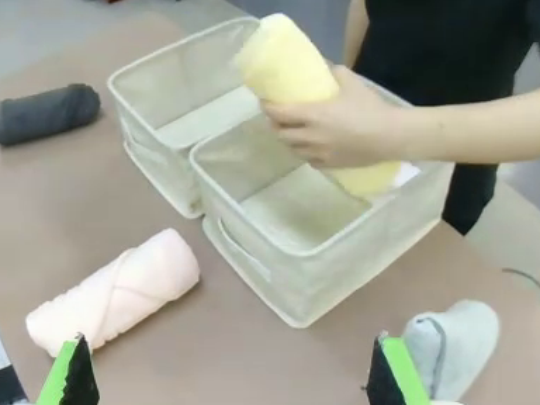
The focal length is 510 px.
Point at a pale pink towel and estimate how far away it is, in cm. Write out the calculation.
Pixel: (151, 276)
Edges: (39, 345), (190, 250)
Apparent size = sqrt((190 - 39)**2 + (345 - 250)**2) = 178 px
Actual size ~ 21.5 cm
Depth = focal length * actual size / apparent size = 510 * 21.5 / 178 = 61.6 cm
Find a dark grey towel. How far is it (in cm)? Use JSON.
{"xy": [18, 121], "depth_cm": 84.9}
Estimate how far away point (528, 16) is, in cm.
52.6
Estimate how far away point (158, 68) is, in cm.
79.4
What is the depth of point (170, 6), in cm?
295.6
